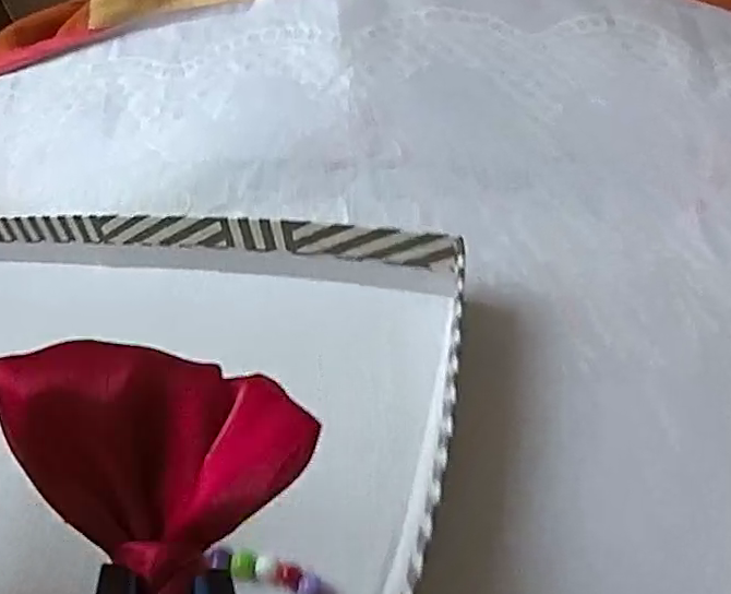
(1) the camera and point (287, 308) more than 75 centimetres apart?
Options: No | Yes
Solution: No
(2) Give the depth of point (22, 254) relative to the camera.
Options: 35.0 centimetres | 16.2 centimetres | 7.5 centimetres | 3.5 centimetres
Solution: 35.0 centimetres
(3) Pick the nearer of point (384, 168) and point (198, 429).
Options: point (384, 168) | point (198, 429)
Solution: point (198, 429)
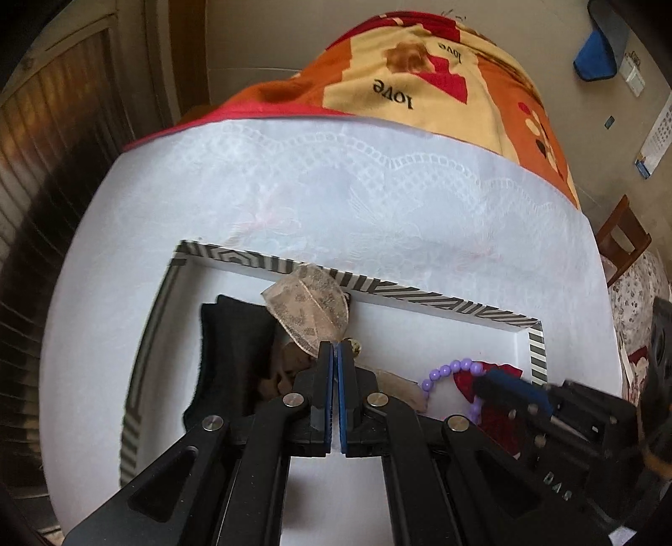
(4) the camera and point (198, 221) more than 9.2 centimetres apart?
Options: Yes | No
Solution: Yes
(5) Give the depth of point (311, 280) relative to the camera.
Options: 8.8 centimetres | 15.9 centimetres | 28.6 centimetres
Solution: 15.9 centimetres
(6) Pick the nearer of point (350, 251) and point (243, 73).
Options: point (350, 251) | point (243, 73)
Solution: point (350, 251)
